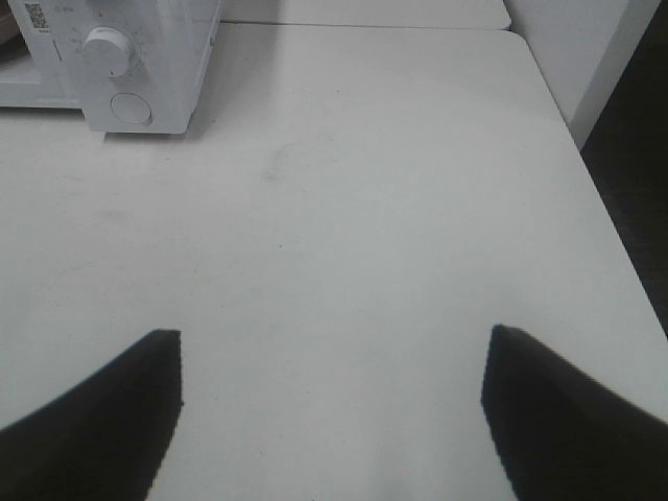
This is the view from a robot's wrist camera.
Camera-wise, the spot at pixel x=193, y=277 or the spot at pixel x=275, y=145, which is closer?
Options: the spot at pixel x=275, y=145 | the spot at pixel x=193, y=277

the spot at pixel x=193, y=277

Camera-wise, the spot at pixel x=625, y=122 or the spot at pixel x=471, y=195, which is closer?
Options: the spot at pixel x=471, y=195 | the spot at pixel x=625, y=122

the spot at pixel x=471, y=195

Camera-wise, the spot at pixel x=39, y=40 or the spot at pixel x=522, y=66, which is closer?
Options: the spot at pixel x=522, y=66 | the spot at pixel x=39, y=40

the spot at pixel x=39, y=40

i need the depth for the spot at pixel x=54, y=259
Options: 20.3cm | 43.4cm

43.4cm

